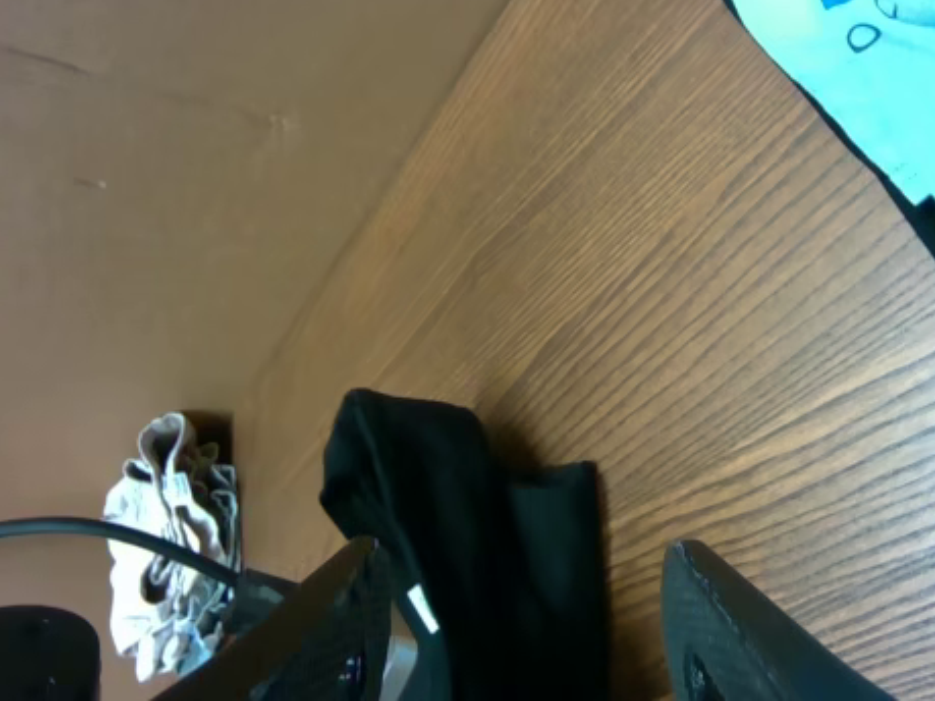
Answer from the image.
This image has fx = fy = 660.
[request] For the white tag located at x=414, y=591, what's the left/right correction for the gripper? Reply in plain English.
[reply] 0.059 m left or so.
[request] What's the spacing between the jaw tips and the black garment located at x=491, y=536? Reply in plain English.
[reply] Looks like 0.296 m.
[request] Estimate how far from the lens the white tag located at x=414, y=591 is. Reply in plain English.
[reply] Approximately 0.347 m.
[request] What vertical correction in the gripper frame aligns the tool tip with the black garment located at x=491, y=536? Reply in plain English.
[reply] You'd move 0.193 m down.
